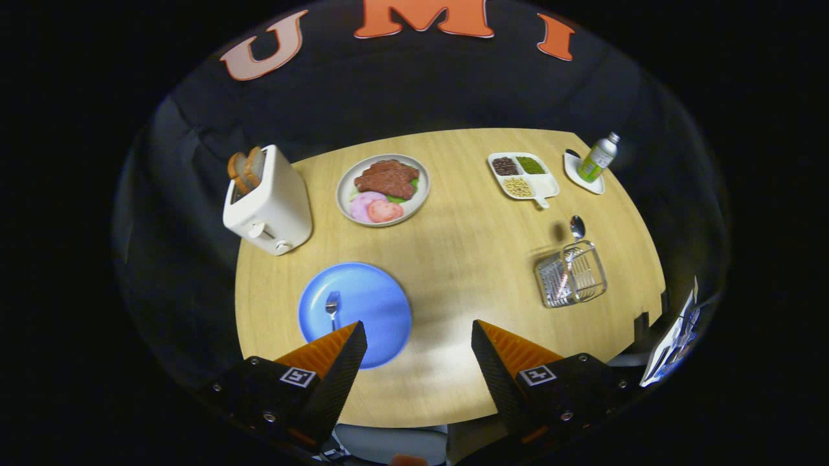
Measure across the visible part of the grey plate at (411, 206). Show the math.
Real size ≈ 20.1 cm
Edge pixels: (335, 197), (430, 183)
Size in pixels = √((430 − 335)² + (197 − 183)²) = 96 px
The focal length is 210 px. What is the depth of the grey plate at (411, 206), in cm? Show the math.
Depth = focal length × real size ÷ size in pixels = 210 × 20.1 ÷ 96 = 44.0 cm
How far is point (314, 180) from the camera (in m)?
0.468
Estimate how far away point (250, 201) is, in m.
0.250
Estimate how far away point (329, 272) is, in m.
0.335
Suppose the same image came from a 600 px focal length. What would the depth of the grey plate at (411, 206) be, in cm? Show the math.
Depth = focal length × real size ÷ size in pixels = 600 × 20.1 ÷ 96 = 125.6 cm
